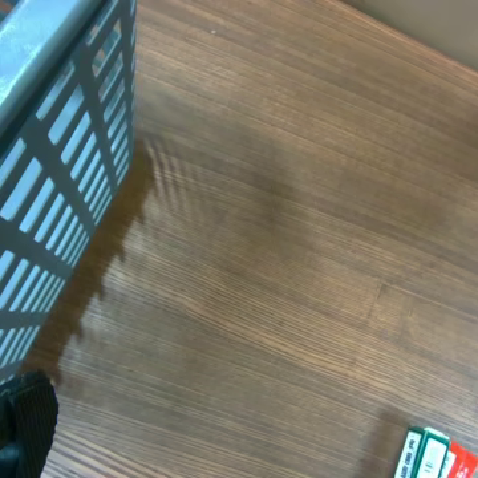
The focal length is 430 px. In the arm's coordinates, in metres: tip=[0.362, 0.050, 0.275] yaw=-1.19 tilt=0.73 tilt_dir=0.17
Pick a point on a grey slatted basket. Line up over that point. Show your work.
Grey slatted basket: pixel (56, 112)
Going straight down, the gripper lands at: (208, 361)
Offset right in the picture ≈ -0.073 m
Offset up in the picture ≈ 0.098 m
Picture right, in the arm's axes = (cos(yaw), sin(yaw)) = (cos(-1.19), sin(-1.19)) = (0.372, -0.928)
Picture up, in the arm's axes = (-sin(yaw), cos(yaw)) = (0.928, 0.372)
Move = offset right * picture right + offset up * picture up = -0.073 * (0.372, -0.928) + 0.098 * (0.928, 0.372) = (0.064, 0.104) m
New position = tip + move = (0.362, 0.050) + (0.064, 0.104) = (0.426, 0.154) m
Length of the move = sqrt(0.064^2 + 0.104^2) = 0.122 m
Lined up to begin with (within 0.02 m)? 0.122 >= 0.02, so no
